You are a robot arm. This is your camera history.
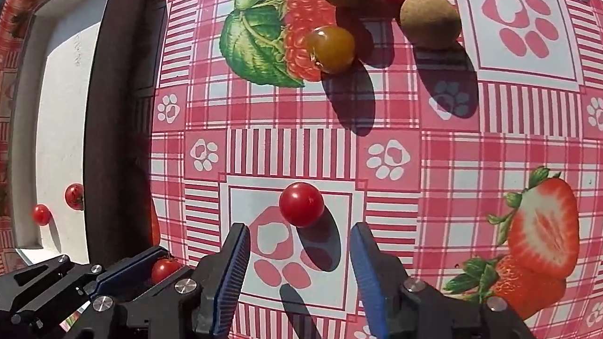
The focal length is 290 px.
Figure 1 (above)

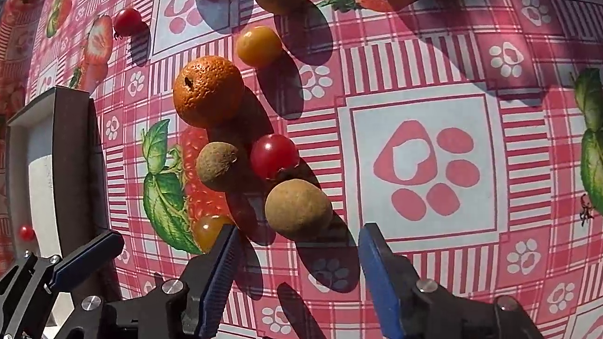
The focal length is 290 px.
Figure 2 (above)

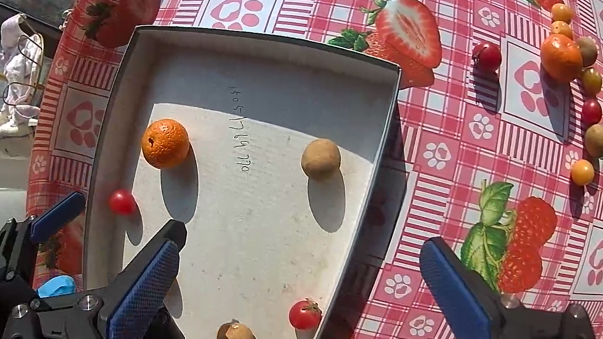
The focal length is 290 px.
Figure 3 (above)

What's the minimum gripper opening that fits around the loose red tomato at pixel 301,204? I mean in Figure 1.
About 2 cm.
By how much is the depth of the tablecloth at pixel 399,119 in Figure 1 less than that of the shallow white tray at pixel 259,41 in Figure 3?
5 cm.
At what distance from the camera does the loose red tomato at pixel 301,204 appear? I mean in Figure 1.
About 12 cm.
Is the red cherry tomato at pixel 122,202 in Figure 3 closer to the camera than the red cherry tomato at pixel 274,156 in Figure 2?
No.
